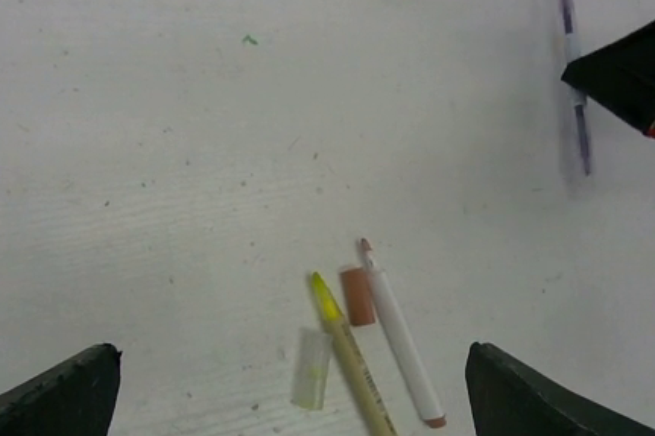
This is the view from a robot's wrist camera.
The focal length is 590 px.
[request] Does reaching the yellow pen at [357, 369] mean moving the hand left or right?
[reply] Right
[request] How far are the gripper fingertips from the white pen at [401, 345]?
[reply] Approx. 18.3 cm
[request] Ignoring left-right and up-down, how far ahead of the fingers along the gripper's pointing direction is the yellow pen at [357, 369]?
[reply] Approx. 8.0 cm
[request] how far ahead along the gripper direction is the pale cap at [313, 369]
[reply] Approx. 7.9 cm
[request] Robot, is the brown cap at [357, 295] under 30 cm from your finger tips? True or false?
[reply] True
